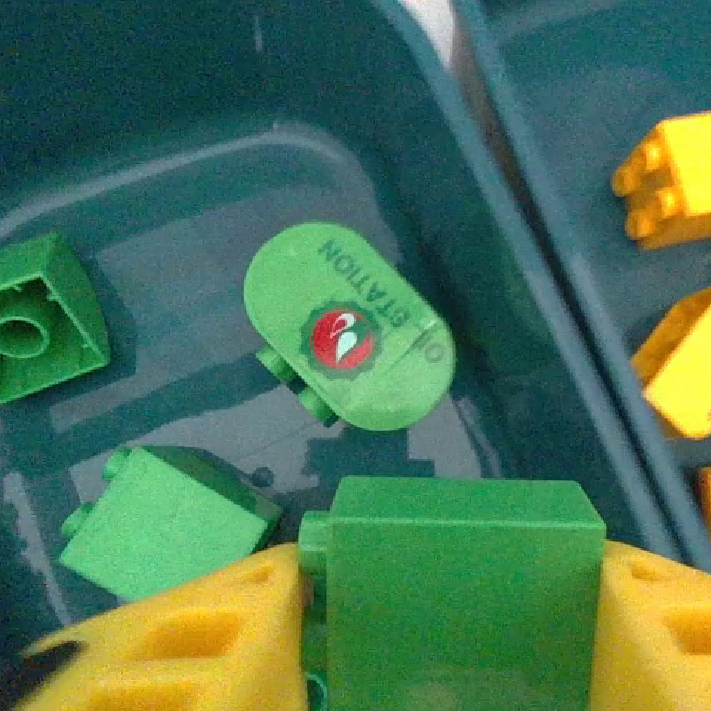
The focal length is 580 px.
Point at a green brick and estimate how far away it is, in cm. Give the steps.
Location: (462, 584)
Edges: (326, 593), (597, 593)
Apparent size = 597 - 326 = 271 px
Real size: about 3.7 cm
Depth = focal length * real size / apparent size = 580 * 3.7 / 271 = 7.9 cm
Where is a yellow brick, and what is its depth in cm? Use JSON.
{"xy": [707, 171], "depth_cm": 17.7}
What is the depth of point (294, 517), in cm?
17.5
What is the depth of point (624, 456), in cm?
12.6
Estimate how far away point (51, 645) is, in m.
0.06
